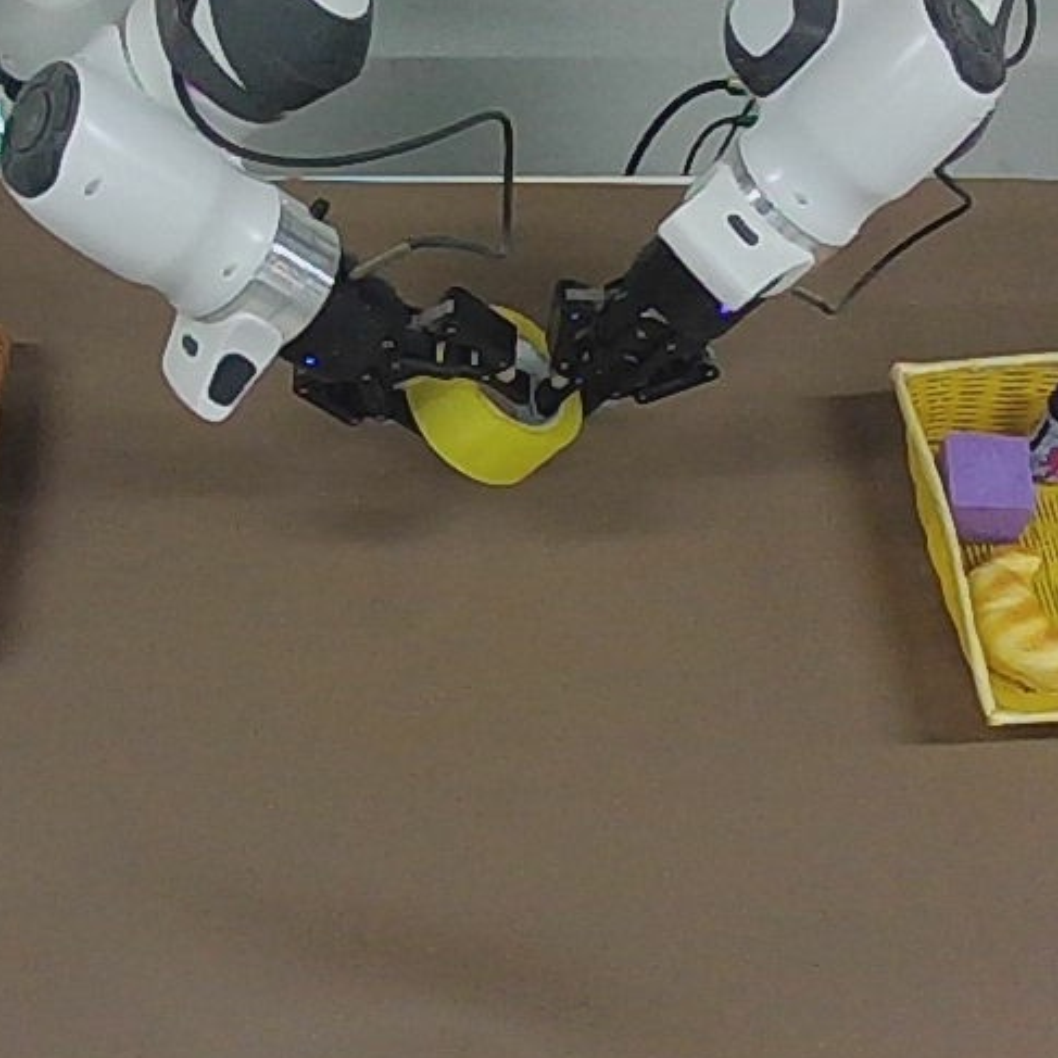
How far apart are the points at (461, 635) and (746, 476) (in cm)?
26.8
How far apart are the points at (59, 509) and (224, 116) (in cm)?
43.2
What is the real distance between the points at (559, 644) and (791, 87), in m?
0.427
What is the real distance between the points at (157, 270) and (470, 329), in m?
0.189
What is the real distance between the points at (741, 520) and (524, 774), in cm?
27.2
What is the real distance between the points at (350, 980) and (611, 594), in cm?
33.2
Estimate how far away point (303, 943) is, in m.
0.834
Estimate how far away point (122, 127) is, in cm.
65.3
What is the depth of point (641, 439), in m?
1.077
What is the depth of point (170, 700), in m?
0.938
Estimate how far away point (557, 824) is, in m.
0.888
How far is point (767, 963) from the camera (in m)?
0.839
